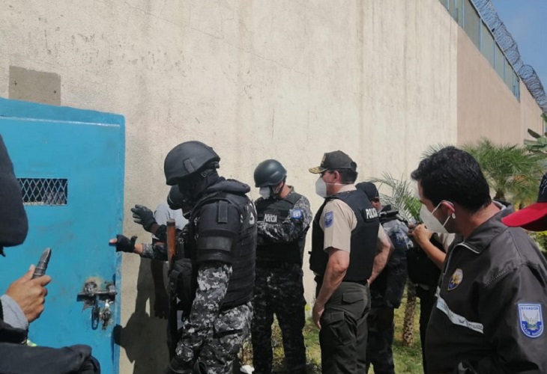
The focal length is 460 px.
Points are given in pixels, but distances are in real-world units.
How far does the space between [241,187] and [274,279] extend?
1.49 m

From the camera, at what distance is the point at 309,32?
555cm

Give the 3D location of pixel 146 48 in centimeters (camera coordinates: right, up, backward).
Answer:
(-94, 103, -340)

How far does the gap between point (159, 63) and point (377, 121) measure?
180 inches

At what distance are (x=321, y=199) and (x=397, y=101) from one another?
3088 mm

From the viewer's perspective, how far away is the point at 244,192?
2.57 meters

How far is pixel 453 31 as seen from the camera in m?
11.7

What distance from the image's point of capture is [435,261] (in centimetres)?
301

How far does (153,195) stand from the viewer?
139 inches

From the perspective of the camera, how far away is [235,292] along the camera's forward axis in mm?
2537

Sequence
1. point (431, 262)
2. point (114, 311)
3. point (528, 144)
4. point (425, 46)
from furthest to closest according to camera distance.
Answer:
point (528, 144) → point (425, 46) → point (431, 262) → point (114, 311)

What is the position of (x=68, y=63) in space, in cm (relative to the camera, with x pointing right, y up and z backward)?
(-129, 78, -289)

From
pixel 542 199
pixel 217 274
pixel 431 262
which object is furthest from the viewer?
pixel 431 262

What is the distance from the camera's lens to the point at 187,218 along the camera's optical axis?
2885 mm

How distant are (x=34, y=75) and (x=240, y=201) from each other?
4.76 ft

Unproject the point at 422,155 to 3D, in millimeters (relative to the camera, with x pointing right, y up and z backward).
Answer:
(3015, 642, -9273)

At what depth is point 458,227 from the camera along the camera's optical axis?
1787 millimetres

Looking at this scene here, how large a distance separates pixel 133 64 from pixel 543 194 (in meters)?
2.75

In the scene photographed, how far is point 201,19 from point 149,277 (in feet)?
7.18

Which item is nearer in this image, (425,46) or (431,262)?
(431,262)

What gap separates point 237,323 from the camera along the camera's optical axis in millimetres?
2531

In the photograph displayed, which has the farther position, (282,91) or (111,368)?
(282,91)
